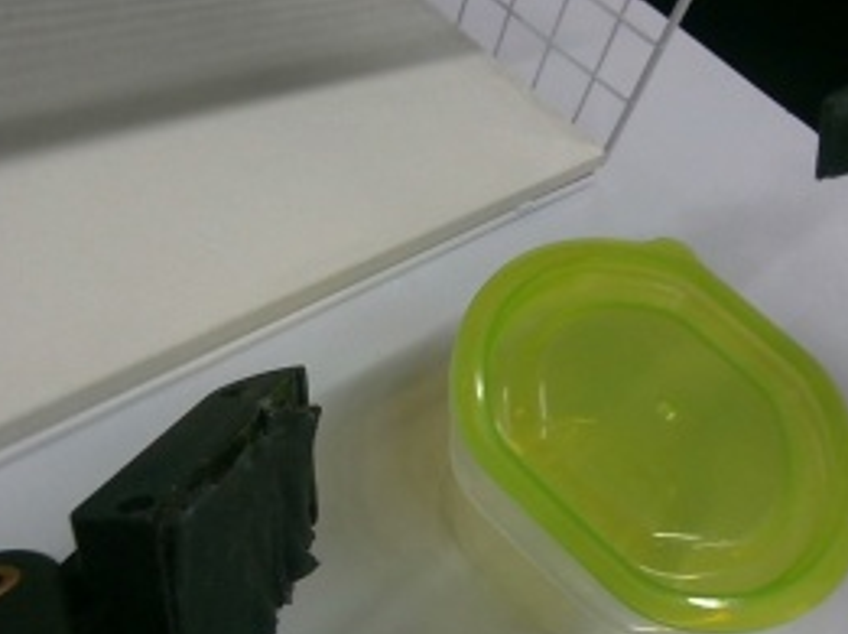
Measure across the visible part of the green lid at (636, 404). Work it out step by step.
Real size ≈ 10.1 cm
Endpoints: (499, 274), (831, 590)
Apparent size = sqrt((831 - 499)^2 + (590 - 274)^2) = 458 px
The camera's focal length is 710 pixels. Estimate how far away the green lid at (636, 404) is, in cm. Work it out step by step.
Depth = focal length * real size / apparent size = 710 * 10.1 / 458 = 15.7 cm
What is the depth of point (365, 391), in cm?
21.2
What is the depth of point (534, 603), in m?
0.19
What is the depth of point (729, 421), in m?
0.17
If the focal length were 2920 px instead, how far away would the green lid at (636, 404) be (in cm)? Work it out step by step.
Depth = focal length * real size / apparent size = 2920 * 10.1 / 458 = 64.4 cm
